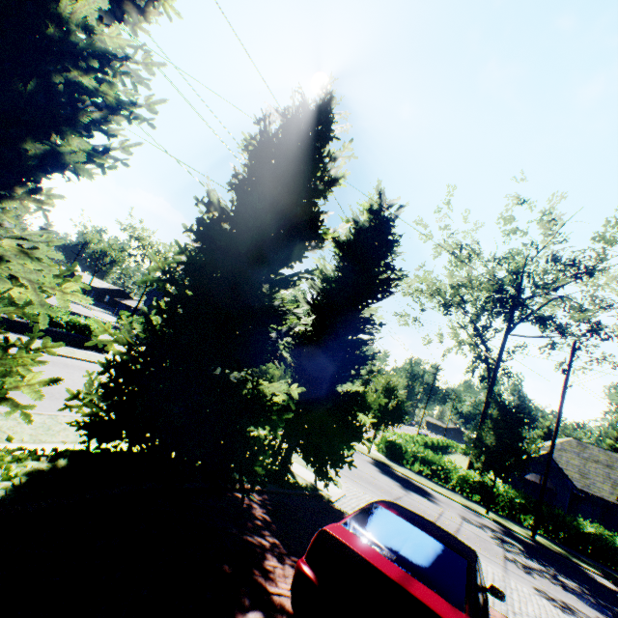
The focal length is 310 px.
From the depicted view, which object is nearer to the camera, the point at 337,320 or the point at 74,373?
the point at 337,320

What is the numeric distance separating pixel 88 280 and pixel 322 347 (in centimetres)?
8990

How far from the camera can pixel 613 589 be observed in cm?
1441

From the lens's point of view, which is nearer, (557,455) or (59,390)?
(59,390)

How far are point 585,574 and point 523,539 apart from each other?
2.57m

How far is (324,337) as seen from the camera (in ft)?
37.8

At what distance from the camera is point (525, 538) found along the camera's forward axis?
1742cm

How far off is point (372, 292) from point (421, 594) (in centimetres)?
1034

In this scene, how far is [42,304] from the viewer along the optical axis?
3.92 meters

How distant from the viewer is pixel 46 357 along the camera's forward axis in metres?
15.4

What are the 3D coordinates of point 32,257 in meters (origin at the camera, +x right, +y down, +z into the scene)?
(-3.34, -0.62, 3.73)

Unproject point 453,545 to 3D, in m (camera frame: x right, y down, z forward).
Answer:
(1.85, 3.03, 3.96)

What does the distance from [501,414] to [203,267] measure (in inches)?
824

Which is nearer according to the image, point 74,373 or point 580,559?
point 74,373

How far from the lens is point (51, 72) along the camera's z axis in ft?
10.8

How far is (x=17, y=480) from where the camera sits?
3.97m

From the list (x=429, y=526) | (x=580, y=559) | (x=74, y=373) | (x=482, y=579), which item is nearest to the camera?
(x=429, y=526)

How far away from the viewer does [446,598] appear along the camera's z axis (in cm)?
315

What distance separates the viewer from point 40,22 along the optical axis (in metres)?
3.02

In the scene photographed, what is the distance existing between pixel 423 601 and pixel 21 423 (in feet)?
32.8

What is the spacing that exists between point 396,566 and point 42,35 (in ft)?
21.6

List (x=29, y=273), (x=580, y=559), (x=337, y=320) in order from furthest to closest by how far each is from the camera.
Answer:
(x=580, y=559) > (x=337, y=320) > (x=29, y=273)

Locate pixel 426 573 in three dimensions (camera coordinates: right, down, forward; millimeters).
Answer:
(1278, 2876, 3365)
